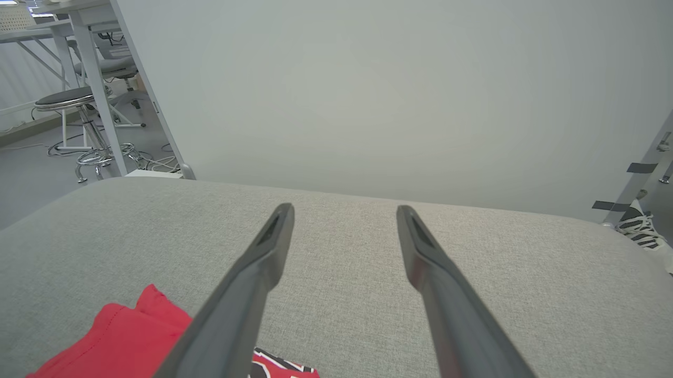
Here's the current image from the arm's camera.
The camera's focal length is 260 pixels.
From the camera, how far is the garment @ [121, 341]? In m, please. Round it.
0.23
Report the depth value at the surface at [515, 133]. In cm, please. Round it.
50
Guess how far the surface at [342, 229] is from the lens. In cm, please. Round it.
38
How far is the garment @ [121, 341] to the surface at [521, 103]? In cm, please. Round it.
66
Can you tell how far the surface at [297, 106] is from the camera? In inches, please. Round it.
25
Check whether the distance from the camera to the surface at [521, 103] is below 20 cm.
no
